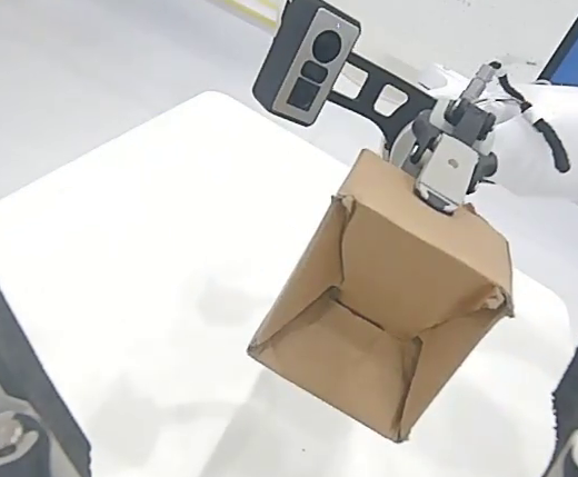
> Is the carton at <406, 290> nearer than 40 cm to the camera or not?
yes
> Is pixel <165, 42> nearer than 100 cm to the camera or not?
no
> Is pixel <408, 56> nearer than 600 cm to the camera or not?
yes
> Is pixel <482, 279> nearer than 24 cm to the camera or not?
yes
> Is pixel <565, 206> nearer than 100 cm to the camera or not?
no
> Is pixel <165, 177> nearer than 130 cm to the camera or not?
yes
